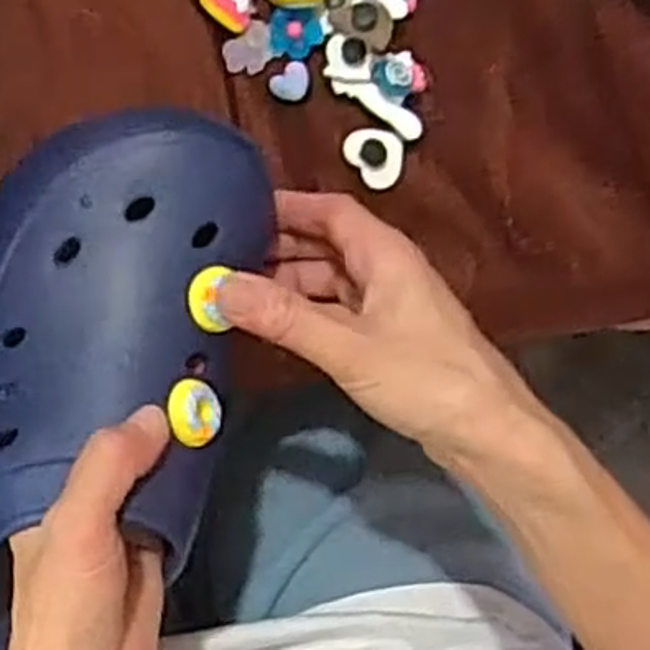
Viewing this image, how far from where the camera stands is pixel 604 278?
0.512m

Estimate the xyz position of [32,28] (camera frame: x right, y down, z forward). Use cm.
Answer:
(-13.6, -13.8, 47.0)

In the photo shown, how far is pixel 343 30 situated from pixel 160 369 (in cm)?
19.8

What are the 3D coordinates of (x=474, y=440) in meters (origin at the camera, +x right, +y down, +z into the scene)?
(0.052, 0.041, 0.379)

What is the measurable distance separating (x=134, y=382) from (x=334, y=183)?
0.158 m

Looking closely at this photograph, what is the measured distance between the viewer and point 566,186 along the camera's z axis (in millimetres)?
513

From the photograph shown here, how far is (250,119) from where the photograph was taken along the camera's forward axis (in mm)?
485

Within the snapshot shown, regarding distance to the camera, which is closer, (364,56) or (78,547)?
(78,547)

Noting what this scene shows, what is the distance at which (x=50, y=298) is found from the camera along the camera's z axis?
38.7 cm

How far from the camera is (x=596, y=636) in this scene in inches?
15.95

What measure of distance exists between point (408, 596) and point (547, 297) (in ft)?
0.611

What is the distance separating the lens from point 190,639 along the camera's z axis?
532 mm

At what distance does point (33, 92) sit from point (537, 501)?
279 millimetres

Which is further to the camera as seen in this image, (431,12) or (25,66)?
(431,12)

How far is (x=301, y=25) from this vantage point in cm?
48.9

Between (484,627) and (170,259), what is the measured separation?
0.965 feet

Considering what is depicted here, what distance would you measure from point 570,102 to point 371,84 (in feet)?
0.333

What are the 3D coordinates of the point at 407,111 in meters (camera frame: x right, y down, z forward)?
(0.036, -0.098, 0.491)

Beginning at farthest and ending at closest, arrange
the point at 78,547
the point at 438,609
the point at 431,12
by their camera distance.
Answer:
the point at 438,609 → the point at 431,12 → the point at 78,547

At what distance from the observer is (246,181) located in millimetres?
402

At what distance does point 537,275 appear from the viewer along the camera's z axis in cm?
50.5

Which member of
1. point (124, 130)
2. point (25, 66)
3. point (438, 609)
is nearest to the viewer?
point (124, 130)
